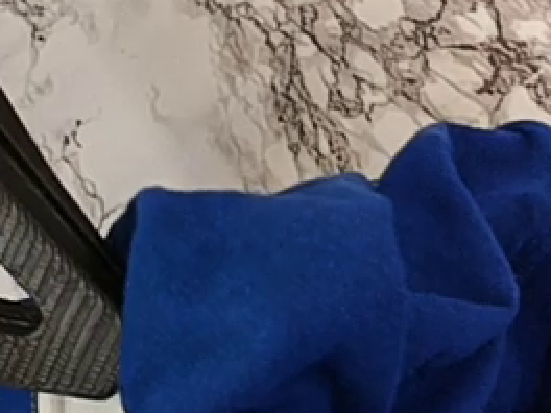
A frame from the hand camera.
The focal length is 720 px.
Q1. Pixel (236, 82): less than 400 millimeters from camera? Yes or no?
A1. Yes.

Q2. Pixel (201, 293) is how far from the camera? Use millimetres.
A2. 97

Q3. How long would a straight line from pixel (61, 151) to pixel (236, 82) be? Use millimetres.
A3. 87

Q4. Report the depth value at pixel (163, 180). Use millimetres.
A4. 298

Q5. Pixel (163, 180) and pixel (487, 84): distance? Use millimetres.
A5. 139

